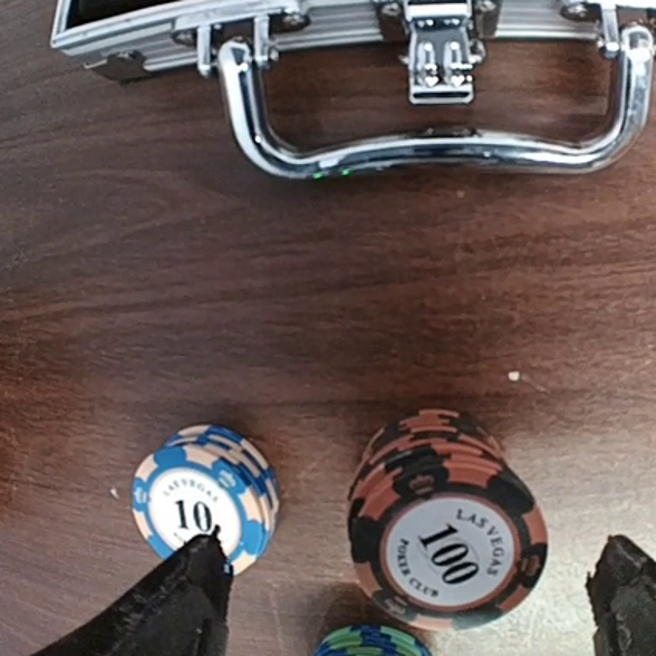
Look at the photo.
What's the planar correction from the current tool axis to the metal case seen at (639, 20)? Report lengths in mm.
right 55 millimetres, up 105 millimetres

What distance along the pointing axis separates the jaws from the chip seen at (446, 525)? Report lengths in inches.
around 0.2 inches

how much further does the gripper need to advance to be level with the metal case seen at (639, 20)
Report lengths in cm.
around 5.9 centimetres

